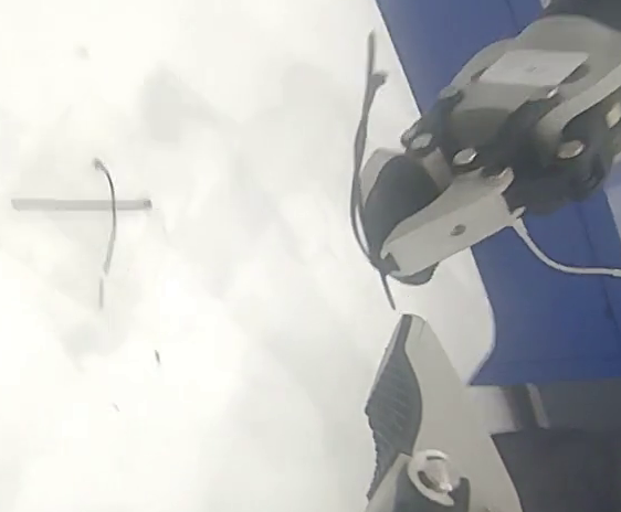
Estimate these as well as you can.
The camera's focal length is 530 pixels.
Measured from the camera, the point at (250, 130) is 460 mm away.
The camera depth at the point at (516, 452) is 902 mm.
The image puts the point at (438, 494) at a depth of 89 mm.
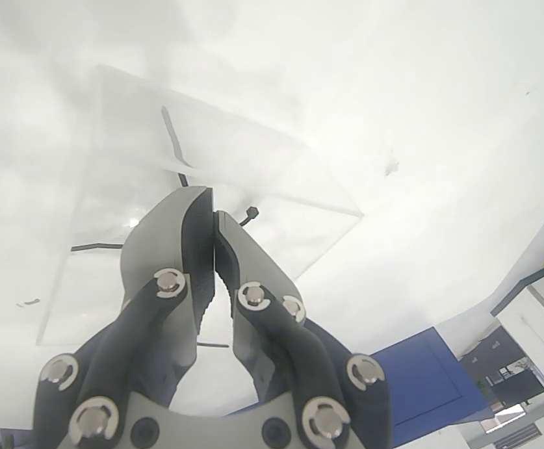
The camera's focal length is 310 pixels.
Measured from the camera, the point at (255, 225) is 172 mm away.
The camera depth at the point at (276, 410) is 65 mm.
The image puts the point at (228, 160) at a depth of 131 mm.
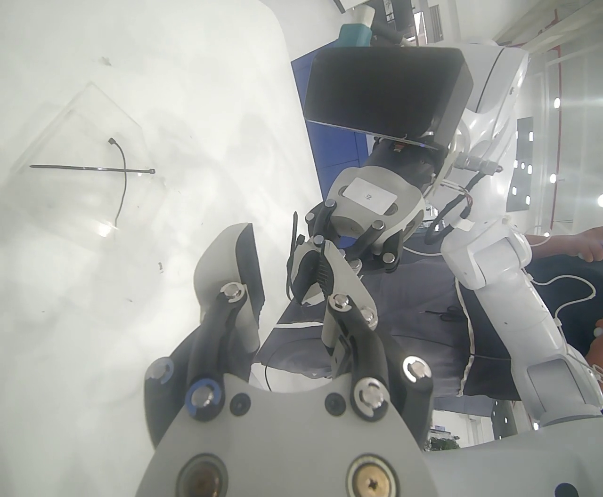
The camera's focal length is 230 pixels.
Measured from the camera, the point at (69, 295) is 171 mm away.
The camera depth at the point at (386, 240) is 163 mm.
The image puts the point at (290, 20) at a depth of 2014 mm.
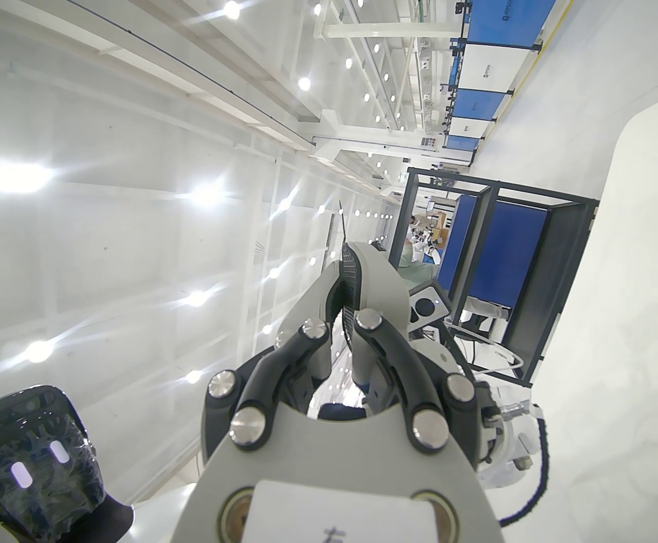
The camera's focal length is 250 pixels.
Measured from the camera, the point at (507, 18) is 2909 mm away.
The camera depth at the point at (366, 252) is 109 mm.
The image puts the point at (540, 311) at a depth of 1057 mm.
